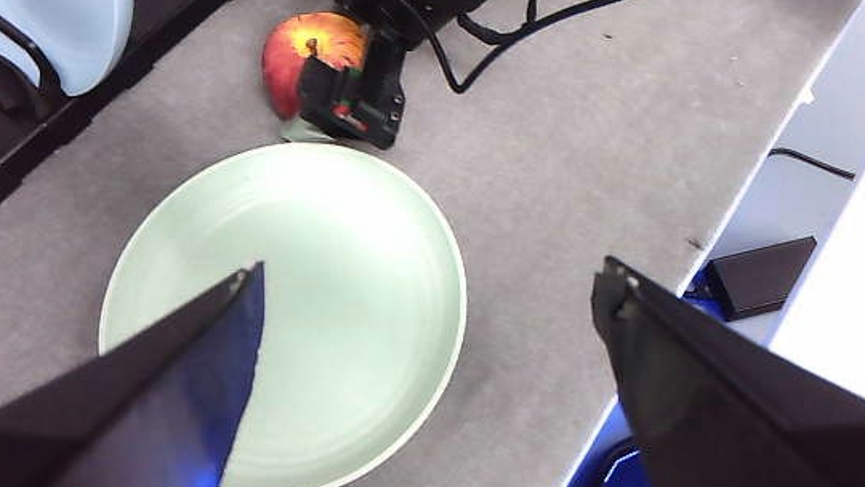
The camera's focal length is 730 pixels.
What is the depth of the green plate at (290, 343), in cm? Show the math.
Physical size: about 19.9 cm
Opposite edges: (188, 181), (404, 444)
Apparent size = sqrt((404 - 188)^2 + (444 - 181)^2) = 340 px
Depth = focal length * physical size / apparent size = 730 * 19.9 / 340 = 42.7 cm
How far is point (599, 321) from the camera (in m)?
0.131
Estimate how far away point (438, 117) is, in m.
0.491
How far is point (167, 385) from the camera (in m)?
0.093
